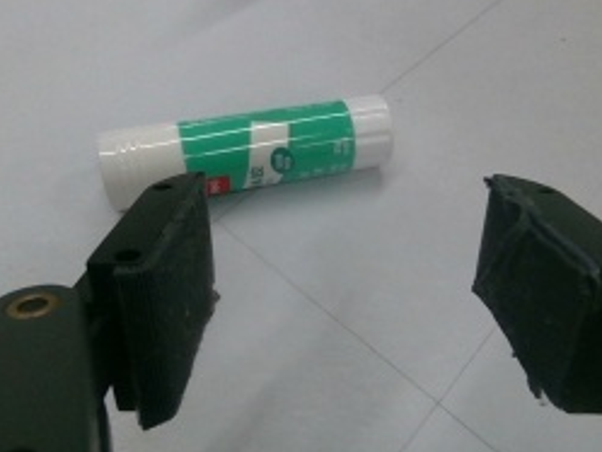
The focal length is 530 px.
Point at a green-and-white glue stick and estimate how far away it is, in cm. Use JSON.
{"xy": [247, 148], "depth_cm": 16.9}
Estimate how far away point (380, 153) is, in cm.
18.1
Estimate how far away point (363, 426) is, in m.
0.146
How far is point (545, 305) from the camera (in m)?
0.089
